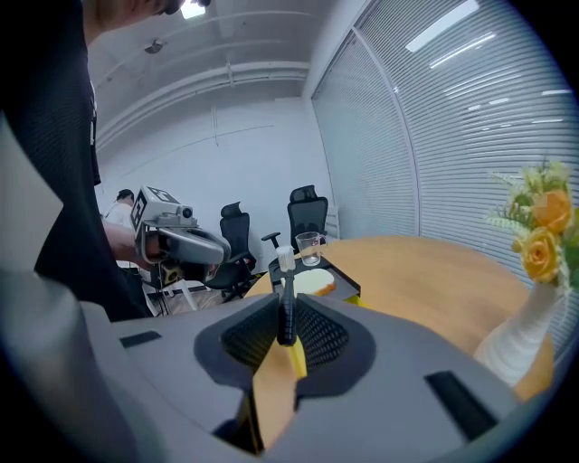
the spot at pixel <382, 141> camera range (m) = 0.8
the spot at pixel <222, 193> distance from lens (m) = 1.7
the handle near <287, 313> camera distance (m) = 0.1
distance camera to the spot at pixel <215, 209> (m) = 1.7
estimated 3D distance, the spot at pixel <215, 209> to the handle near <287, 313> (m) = 1.9
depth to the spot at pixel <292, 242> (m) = 1.6
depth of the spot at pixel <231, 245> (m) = 1.6
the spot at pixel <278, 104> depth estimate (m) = 1.6
